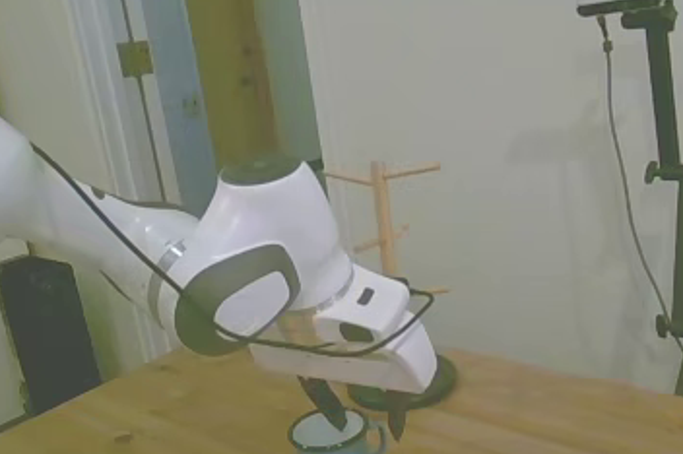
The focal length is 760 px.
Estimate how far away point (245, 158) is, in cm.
65.4
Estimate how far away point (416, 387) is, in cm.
71.6
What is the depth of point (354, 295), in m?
0.694
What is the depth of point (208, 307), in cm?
59.0
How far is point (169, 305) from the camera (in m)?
0.596
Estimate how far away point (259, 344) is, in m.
0.781
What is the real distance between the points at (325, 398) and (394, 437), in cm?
8.4
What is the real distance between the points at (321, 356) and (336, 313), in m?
0.088
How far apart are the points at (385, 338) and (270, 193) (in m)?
0.166
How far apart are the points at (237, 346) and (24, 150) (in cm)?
22.4
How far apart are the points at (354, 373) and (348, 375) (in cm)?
0.9
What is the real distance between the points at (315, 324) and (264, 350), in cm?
12.3
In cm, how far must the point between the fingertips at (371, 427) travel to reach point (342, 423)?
3.2
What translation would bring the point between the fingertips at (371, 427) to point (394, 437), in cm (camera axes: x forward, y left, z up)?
-2.9, -2.5, -0.2
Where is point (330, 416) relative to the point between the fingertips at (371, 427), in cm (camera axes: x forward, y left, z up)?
-0.4, 4.4, 1.4
